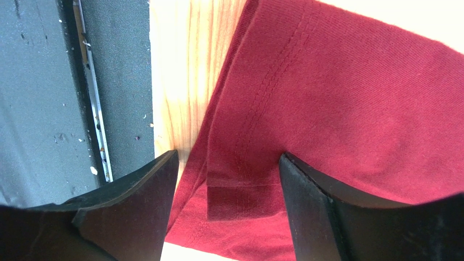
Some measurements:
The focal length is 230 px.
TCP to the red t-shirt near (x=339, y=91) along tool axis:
0.013 meters
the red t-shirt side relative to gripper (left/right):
Right
